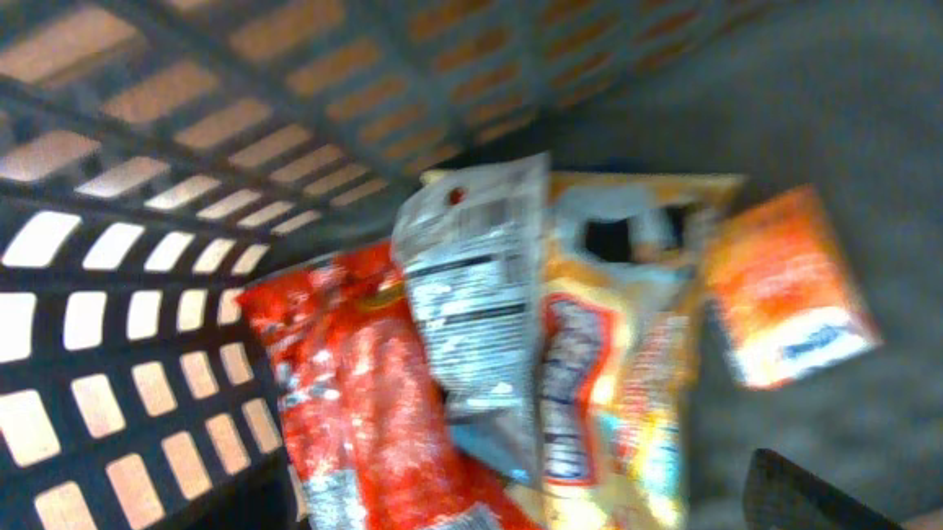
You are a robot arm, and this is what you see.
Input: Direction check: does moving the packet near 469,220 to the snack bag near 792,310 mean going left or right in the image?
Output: right
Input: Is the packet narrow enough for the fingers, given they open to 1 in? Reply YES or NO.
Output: NO
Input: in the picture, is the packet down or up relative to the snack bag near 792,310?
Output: up
